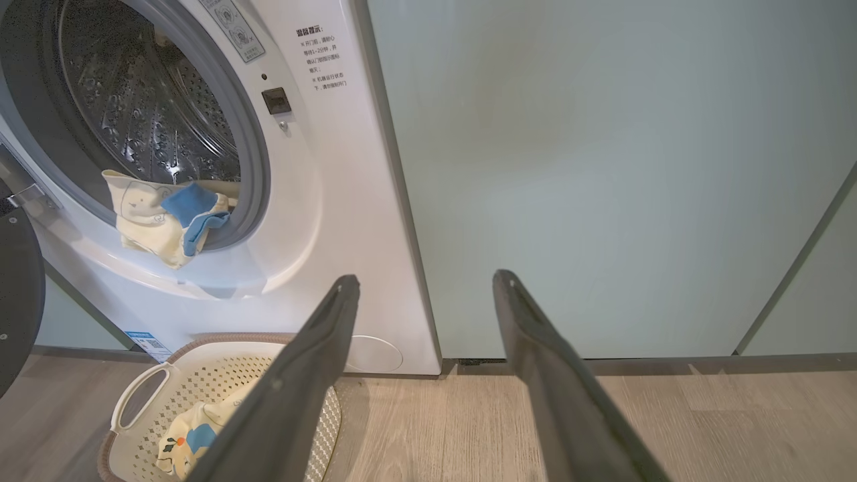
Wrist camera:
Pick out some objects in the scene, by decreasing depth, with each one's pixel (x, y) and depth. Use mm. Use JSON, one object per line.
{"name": "white laundry basket", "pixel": [207, 369], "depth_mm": 569}
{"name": "cream and blue cloth", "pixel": [190, 434], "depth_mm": 452}
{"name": "cream and blue cloth", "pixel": [173, 223], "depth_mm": 420}
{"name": "white washing machine", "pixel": [276, 100], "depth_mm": 311}

